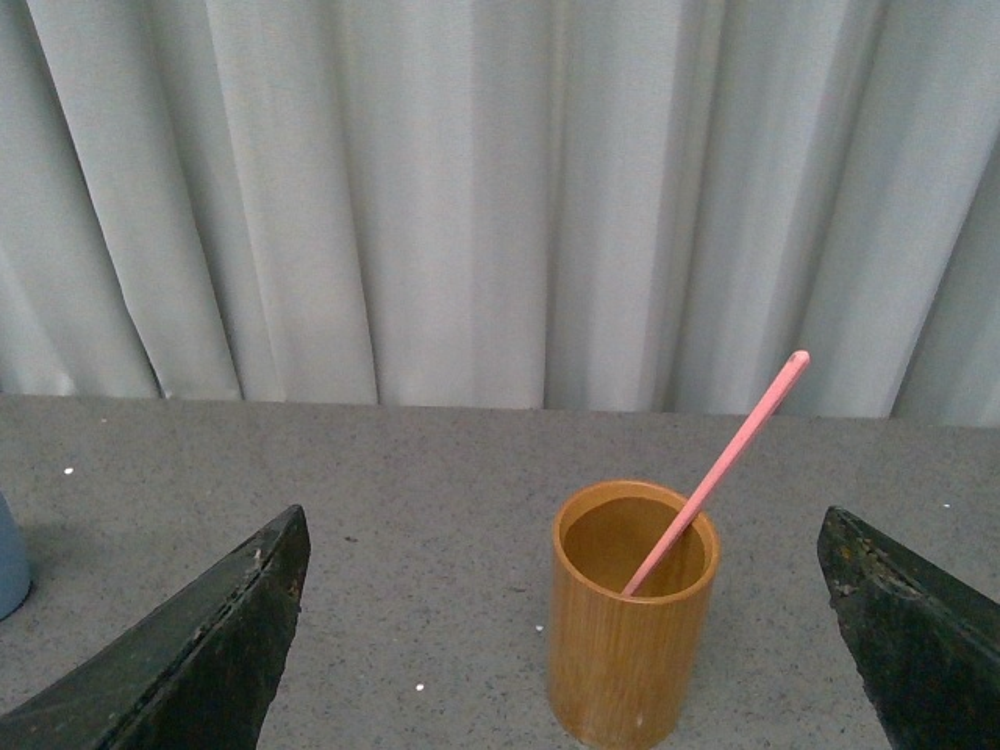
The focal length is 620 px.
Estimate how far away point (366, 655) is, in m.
0.39
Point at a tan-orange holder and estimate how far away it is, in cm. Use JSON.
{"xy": [633, 614], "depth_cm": 28.2}
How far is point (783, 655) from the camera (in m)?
0.40
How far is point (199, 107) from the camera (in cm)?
52.3
